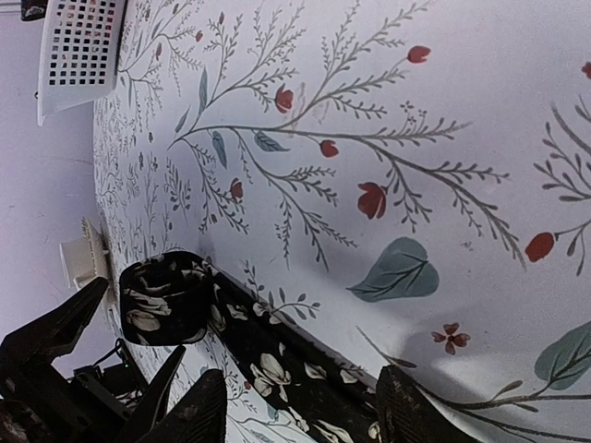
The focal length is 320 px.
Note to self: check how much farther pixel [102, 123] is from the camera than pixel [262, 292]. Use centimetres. 28.9 cm
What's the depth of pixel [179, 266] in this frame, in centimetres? 18.1 cm
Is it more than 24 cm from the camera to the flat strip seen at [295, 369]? no
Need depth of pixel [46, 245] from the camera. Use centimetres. 55.6 cm
